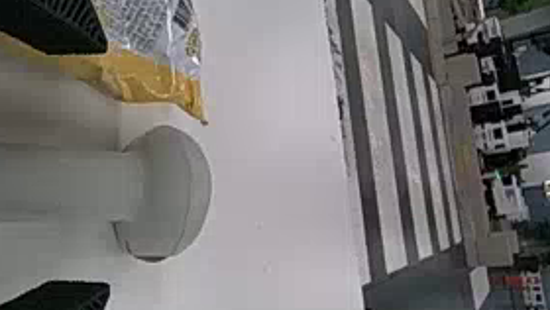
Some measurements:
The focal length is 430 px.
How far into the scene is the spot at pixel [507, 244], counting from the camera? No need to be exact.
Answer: 598 cm
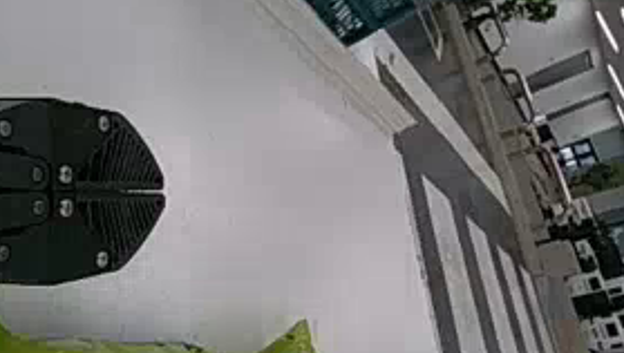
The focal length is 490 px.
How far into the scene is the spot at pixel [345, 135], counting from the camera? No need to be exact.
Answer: 59 cm
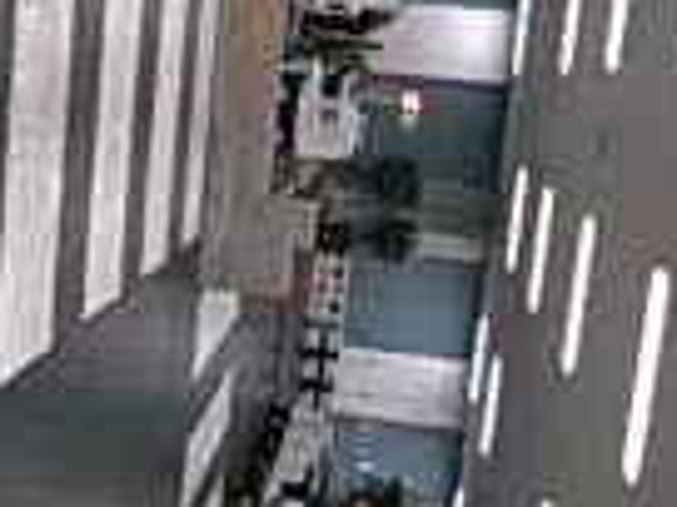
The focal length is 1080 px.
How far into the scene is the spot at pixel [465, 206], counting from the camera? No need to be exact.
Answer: 1479 cm
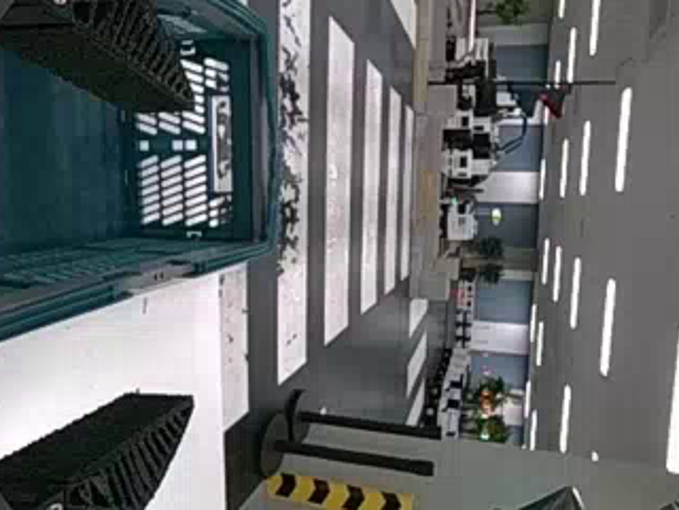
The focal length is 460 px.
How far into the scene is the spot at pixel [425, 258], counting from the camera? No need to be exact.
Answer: 709 cm
